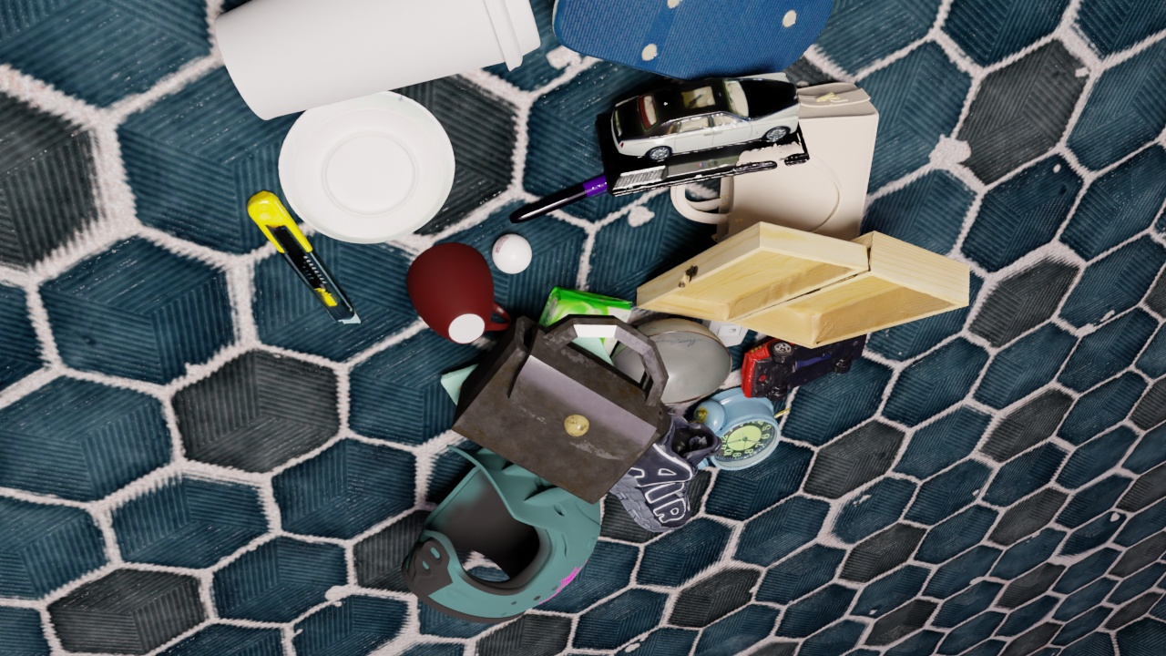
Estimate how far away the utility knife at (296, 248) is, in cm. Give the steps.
Edges: (254, 194), (354, 323)
Real size across the line of sight ≈ 15.7 cm
Apparent size = √((354 - 254)² + (323 - 194)²) = 163 px
Focal length ≈ 840 px
Depth = focal length × real size / apparent size = 840 × 15.7 / 163 = 80.9 cm
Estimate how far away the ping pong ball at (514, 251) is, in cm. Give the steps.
Edges: (512, 232), (512, 274)
Real size across the line of sight ≈ 4.3 cm
Apparent size = 274 - 232 = 42 px
Depth = focal length × real size / apparent size = 840 × 4.3 / 42 = 86.0 cm
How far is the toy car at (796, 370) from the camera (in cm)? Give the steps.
Edges: (743, 358), (860, 355)
Real size across the line of sight ≈ 15.3 cm
Apparent size = √((860 - 743)² + (358 - 355)²) = 117 px
Depth = focal length × real size / apparent size = 840 × 15.3 / 117 = 109.8 cm
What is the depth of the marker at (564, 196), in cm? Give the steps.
Edges: (509, 219), (606, 182)
Real size across the line of sight ≈ 10.5 cm
Apparent size = √((606 - 509)² + (219 - 182)²) = 104 px
Depth = focal length × real size / apparent size = 840 × 10.5 / 104 = 84.8 cm
